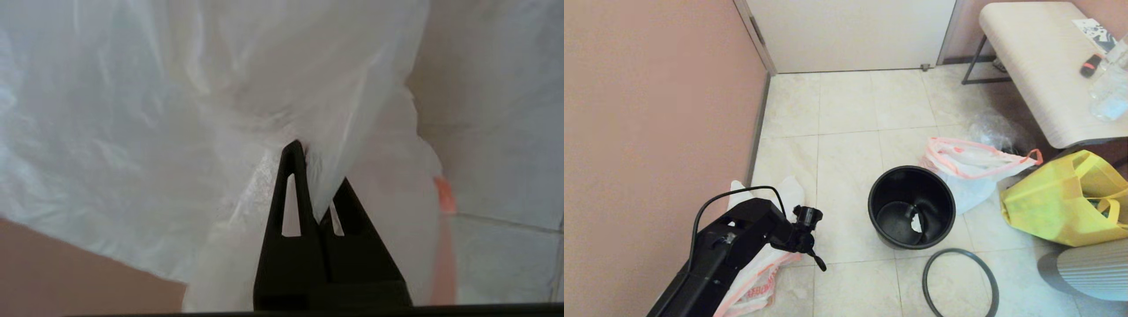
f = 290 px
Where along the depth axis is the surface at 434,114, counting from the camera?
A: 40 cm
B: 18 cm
B
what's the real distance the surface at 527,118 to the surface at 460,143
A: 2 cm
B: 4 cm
B
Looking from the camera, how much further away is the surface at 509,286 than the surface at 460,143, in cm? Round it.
4 cm
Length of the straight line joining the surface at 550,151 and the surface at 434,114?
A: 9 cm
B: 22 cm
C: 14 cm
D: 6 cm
D
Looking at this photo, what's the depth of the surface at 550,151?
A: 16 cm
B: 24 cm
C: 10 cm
A
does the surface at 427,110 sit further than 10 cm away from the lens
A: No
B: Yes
B
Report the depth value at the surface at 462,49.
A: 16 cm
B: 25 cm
A
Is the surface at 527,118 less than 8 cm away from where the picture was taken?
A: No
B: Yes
A
